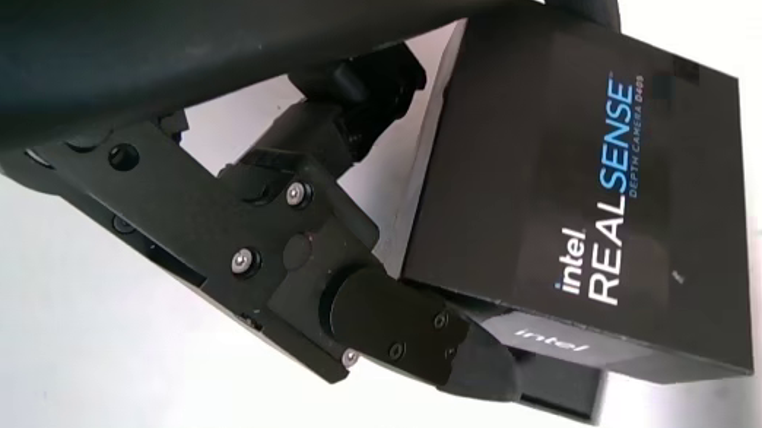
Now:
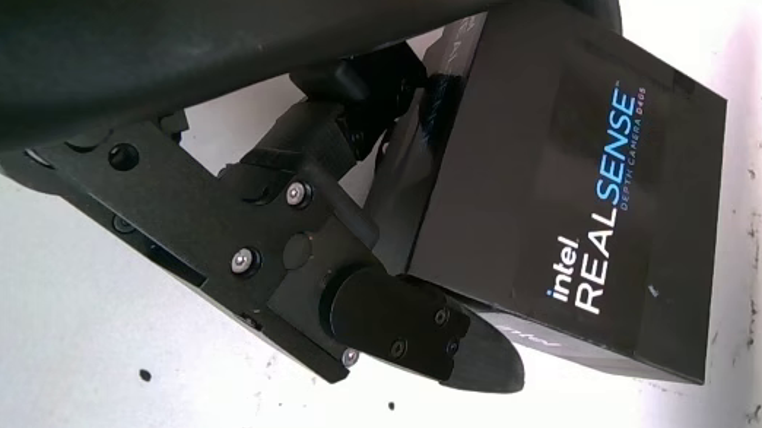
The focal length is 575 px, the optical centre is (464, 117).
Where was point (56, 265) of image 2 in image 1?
[136, 380]
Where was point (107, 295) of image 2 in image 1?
[178, 404]
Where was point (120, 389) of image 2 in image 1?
out of view
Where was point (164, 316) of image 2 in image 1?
[224, 420]
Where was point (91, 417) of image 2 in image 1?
out of view
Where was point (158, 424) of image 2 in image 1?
out of view
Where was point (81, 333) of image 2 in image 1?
out of view
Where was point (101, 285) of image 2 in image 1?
[173, 396]
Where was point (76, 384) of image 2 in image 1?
out of view
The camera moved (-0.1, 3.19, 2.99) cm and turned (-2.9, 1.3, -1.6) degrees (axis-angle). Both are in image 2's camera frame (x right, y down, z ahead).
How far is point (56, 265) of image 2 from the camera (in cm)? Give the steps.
In image 1: (136, 380)
Lens distortion: small
Without the rotation = (136, 380) rotated by (2.9, -1.3, 1.6) degrees = (119, 340)
Parallax in y = 340 − 265 = 75 px
Pixels from centre = 340 − 117 = 223 px
Depth = (focal length × move down − pixels from centre × move ahead) / parallax = (575 × 3.19 − 223 × 2.99) / 75 = (1834.25 − 666.77) / 75 = 1167.48 / 75 = 15.6 cm
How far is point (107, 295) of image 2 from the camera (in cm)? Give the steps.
In image 1: (178, 404)
Lens distortion: small
Without the rotation = (178, 404) rotated by (2.9, -1.3, 1.6) degrees = (161, 363)
Parallax in y = 363 − 295 = 68 px
Pixels from centre = 363 − 117 = 246 px
Depth = (focal length × move down − pixels from centre × move ahead) / parallax = (575 × 3.19 − 246 × 2.99) / 68 = (1834.25 − 735.54) / 68 = 1098.71 / 68 = 16.2 cm
